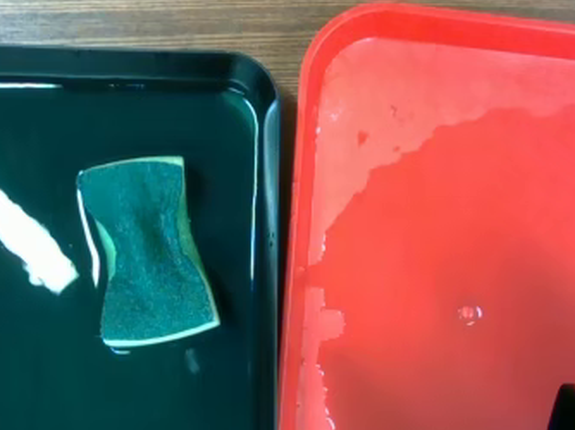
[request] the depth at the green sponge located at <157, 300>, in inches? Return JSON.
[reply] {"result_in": 10.6}
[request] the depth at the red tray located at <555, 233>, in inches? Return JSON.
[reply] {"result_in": 12.5}
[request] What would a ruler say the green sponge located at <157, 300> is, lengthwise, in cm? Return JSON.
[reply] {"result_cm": 8.8}
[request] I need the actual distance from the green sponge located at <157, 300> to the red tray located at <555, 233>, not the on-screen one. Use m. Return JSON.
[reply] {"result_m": 0.224}
